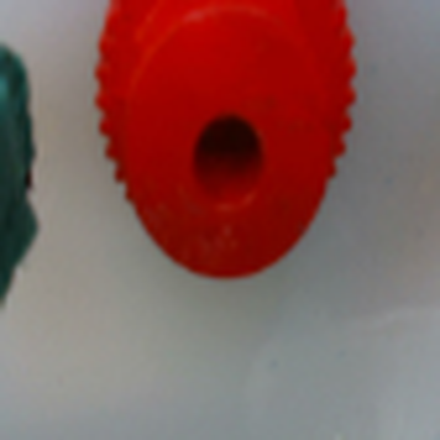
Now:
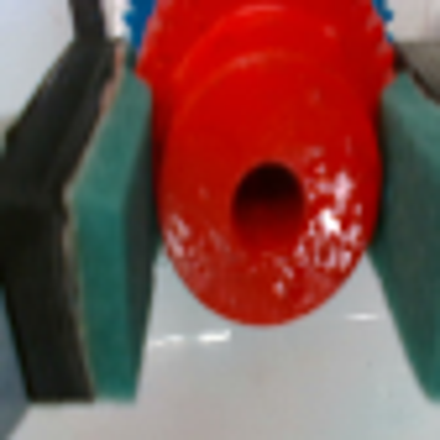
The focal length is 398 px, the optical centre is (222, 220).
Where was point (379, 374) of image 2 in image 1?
out of view
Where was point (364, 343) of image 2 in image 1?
out of view
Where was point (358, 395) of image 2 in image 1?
out of view
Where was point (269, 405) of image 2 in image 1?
out of view
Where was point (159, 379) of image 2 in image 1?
out of view
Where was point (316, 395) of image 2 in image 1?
out of view
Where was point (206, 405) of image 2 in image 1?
out of view
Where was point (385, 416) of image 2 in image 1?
out of view
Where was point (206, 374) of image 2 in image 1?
out of view
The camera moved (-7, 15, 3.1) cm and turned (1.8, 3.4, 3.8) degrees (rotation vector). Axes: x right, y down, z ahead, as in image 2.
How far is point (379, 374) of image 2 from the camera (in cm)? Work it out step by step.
Same point in image 1: out of view, so can't triangulate
Estimated depth ≈ 41.2 cm
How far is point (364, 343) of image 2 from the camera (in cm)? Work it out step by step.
Same point in image 1: out of view, so can't triangulate
Estimated depth ≈ 39.8 cm
